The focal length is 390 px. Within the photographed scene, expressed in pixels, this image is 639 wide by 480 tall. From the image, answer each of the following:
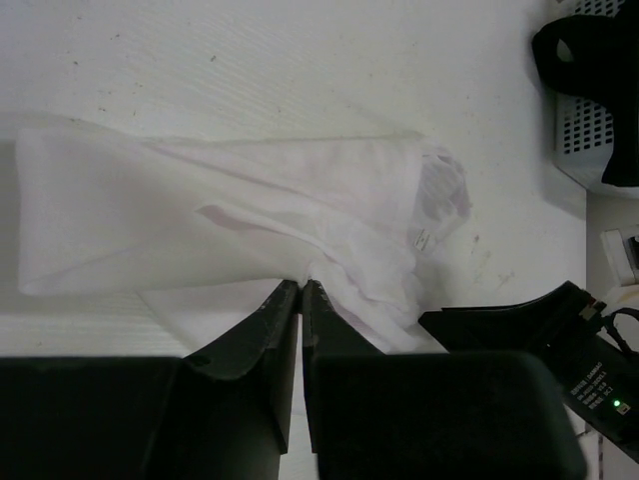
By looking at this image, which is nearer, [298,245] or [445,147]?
[298,245]

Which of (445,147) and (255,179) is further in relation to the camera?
(445,147)

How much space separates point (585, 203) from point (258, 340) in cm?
77.9

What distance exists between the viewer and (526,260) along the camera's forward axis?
20.51 inches

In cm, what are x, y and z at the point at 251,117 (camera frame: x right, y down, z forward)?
(-4.1, -8.5, 25.8)

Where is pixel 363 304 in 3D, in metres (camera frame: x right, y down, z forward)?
(0.040, 0.046, 0.302)

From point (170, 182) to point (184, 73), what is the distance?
0.225 ft

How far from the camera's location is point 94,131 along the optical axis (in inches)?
7.81

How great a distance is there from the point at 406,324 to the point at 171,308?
0.200m

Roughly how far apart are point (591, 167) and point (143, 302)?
610 millimetres

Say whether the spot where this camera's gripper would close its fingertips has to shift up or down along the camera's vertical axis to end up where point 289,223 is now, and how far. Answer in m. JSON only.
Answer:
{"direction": "up", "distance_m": 0.031}

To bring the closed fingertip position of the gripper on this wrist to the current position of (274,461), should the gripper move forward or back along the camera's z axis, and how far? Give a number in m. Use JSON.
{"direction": "back", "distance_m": 0.069}

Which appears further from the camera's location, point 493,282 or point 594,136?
point 594,136

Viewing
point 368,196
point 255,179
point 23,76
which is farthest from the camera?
point 368,196

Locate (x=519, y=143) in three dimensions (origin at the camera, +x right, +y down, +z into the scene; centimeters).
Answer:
(27.8, -13.6, 51.7)

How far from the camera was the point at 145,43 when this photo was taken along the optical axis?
21.6 centimetres

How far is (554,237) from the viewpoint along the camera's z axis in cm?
58.5

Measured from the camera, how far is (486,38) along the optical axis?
469mm

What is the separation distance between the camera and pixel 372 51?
1.103 feet

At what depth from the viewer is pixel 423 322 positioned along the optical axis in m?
0.332

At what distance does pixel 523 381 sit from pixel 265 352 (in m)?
0.056

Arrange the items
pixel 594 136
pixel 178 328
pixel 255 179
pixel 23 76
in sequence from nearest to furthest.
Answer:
1. pixel 23 76
2. pixel 178 328
3. pixel 255 179
4. pixel 594 136

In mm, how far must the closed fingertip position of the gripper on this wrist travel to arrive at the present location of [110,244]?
112

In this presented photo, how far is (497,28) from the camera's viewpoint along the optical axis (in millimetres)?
489

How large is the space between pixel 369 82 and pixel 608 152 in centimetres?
39.2

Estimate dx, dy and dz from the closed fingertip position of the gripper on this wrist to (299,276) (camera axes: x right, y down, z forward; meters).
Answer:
(-0.004, 0.004, 0.116)

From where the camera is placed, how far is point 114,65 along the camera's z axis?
8.10 inches
